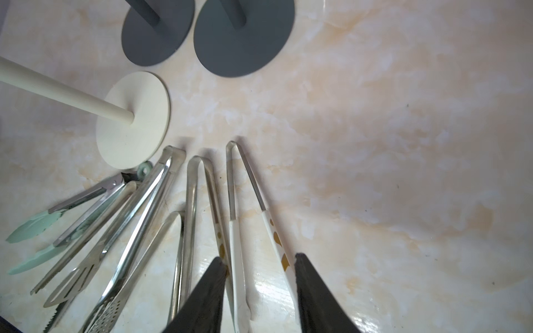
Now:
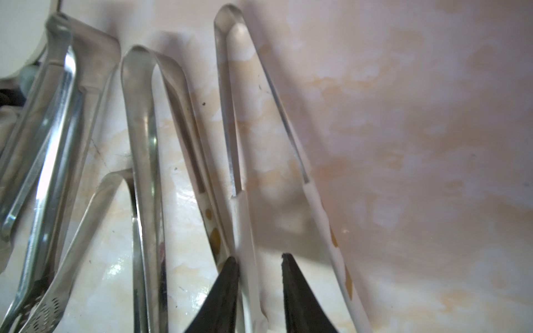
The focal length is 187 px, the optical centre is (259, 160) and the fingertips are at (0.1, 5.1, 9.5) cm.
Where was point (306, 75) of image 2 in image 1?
[264, 164]
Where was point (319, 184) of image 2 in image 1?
[273, 215]
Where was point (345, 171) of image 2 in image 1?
[285, 208]
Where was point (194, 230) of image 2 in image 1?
[210, 246]
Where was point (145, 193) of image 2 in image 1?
[188, 223]
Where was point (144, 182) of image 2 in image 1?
[188, 217]
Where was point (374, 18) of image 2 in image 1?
[288, 142]
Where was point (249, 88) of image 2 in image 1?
[241, 170]
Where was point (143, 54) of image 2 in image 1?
[196, 158]
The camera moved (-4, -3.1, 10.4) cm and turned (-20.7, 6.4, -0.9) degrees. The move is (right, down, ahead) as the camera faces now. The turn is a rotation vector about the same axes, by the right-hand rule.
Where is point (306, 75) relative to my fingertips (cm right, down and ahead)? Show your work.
Same point in image 1: (264, 164)
Lens distortion: small
With the camera's turn undone = (264, 164) rotated by (20.7, -6.4, 0.9) degrees = (243, 94)
Parallax in x = 243 - 306 = -63 px
Pixels from centre = 243 - 259 = -16 px
Depth = (focal length * move right - pixels from centre * move ahead) / parallax = (187 * (-4) - (-16) * 10.4) / (-63) = (-748 - (-166.4)) / (-63) = -581.6 / (-63) = 9.2 cm
Right of the camera: about 2.3 cm
Down from the camera: about -3.9 cm
Offset = (right, down, depth) - fingertips = (2.3, -3.9, 9.2) - (0.1, 5.1, 9.5) = (2.2, -9.0, -0.3) cm
Is that point where the fingertips would close? no
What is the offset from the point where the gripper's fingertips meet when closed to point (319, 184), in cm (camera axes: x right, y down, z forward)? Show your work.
Same point in image 1: (273, 215)
Lens distortion: small
With the camera's turn undone = (273, 215) rotated by (20.7, -6.4, 0.9) degrees = (251, 146)
Parallax in x = 251 - 319 = -68 px
Pixels from centre = 251 - 259 = -8 px
Depth = (focal length * move right - pixels from centre * move ahead) / parallax = (187 * (-4) - (-8) * 10.4) / (-68) = (-748 - (-83.2)) / (-68) = -664.8 / (-68) = 9.8 cm
Right of the camera = (x - centre x) * depth / focal length = (319 - 259) * 9.8 / 187 = 3.1 cm
Down from the camera = (y - centre y) * depth / focal length = (184 - 160) * 9.8 / 187 = 1.3 cm
Offset = (right, down, depth) - fingertips = (3.1, 1.3, 9.8) - (0.1, 5.1, 9.5) = (3.0, -3.8, 0.3) cm
Is that point where the fingertips would close? no
